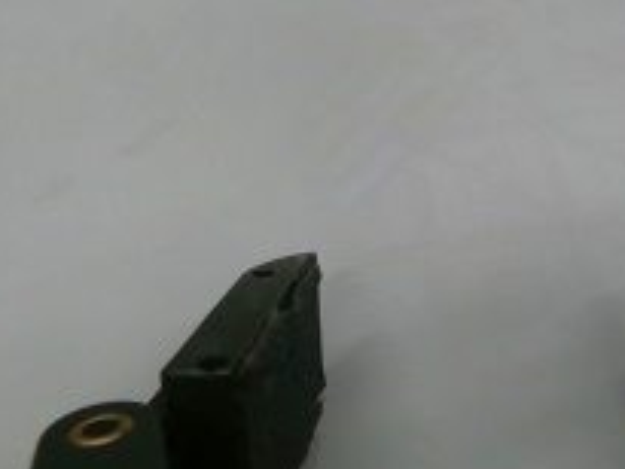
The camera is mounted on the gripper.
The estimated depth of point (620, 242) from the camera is 12 centimeters.
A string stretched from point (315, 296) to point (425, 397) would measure 3 centimeters.
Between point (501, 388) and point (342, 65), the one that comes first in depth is point (501, 388).
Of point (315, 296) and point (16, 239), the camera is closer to point (315, 296).
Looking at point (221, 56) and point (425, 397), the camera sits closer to point (425, 397).
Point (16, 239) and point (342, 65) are 8 centimeters apart.
